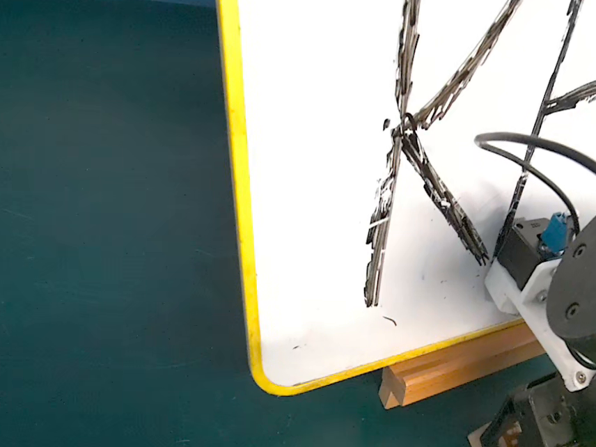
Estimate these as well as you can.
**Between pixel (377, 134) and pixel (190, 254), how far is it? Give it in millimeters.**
188

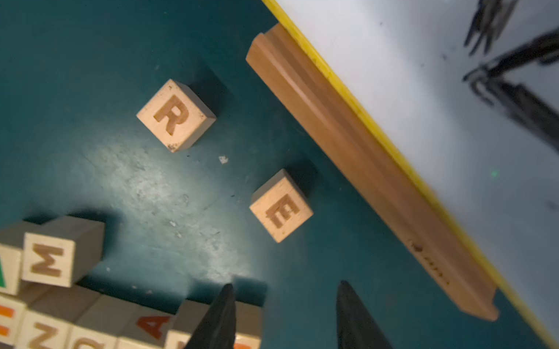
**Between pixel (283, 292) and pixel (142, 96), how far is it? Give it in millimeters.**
172

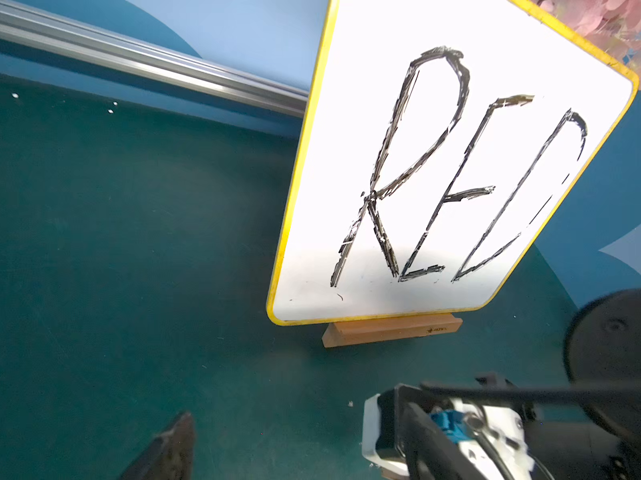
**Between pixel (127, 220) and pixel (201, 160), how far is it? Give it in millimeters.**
139

